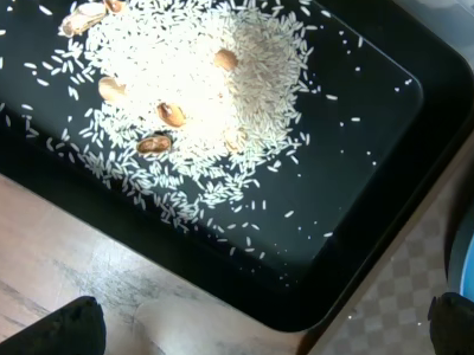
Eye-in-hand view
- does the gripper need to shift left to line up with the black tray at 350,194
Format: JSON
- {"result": false}
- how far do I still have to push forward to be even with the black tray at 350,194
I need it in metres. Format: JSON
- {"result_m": 0.154}
